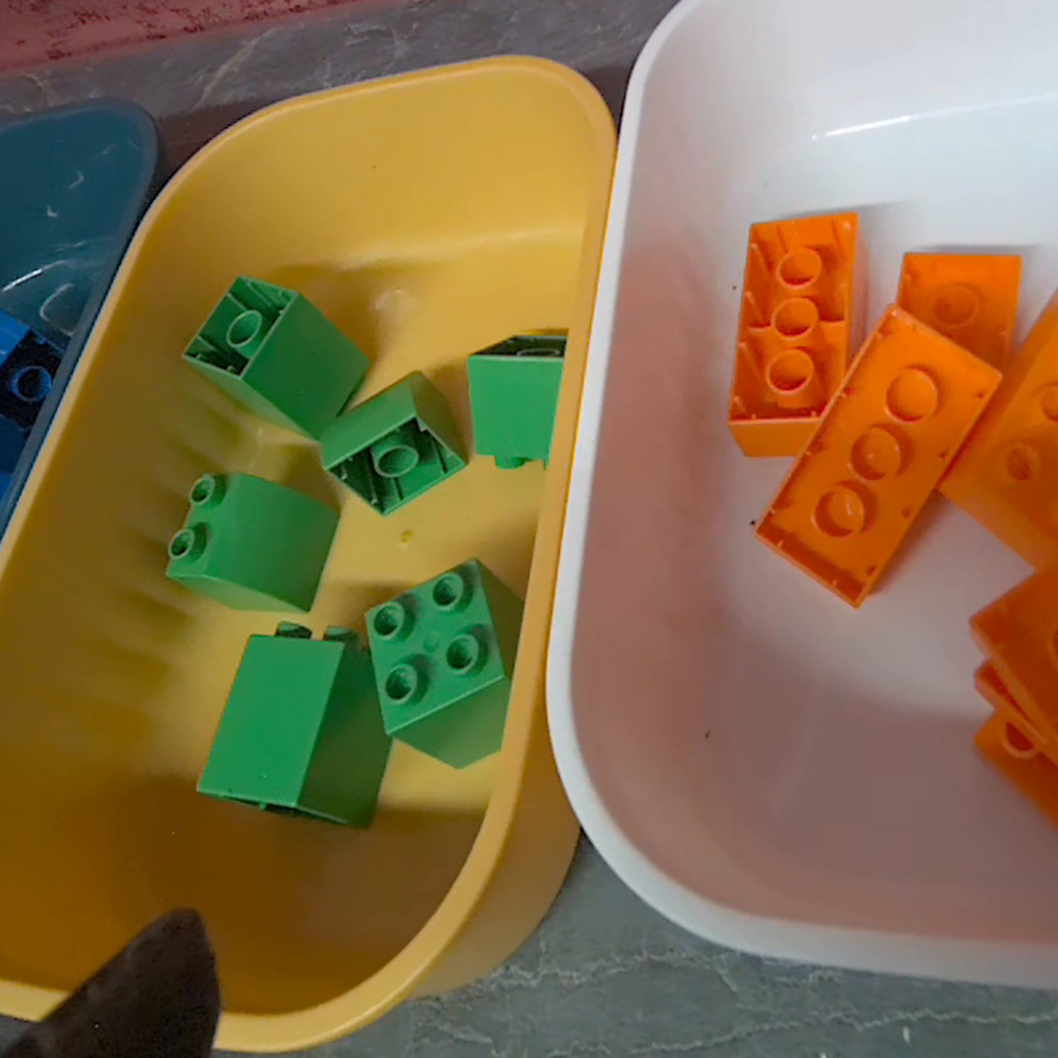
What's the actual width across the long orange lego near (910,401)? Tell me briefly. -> Somewhere near 0.03 m.
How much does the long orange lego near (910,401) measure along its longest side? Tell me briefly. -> It's 0.06 m long.
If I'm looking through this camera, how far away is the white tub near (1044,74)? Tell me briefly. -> Its depth is about 0.29 m.
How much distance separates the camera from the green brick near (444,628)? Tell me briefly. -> About 0.23 m from the camera.
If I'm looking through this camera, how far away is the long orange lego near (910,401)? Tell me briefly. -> Approximately 0.24 m.
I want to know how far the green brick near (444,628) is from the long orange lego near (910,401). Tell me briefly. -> Looks like 0.13 m.
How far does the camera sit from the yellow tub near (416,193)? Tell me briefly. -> Depth: 0.34 m.
